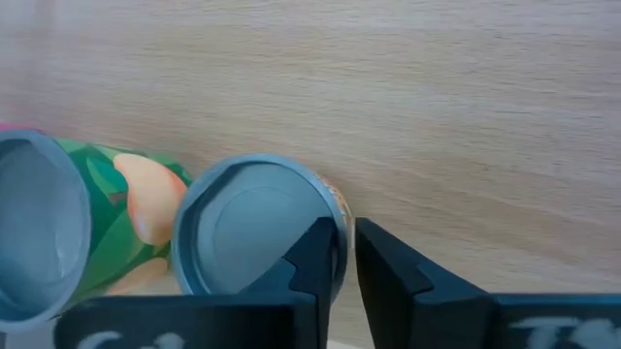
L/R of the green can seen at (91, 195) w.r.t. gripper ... left
